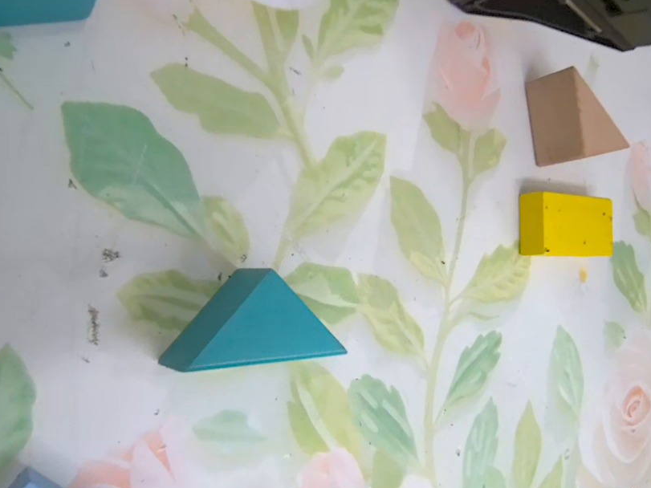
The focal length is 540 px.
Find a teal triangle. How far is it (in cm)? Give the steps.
Position in the image: (257, 323)
Opposite edges: (243, 268), (253, 363)
Apparent span = sqrt((253 - 243)**2 + (363 - 268)**2) = 96 px
Physical span ~ 3.2 cm
Depth = focal length * physical span / apparent span = 540 * 3.2 / 96 = 18.0 cm
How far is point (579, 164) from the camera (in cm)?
30.8
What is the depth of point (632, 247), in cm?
33.8
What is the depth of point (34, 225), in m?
0.162
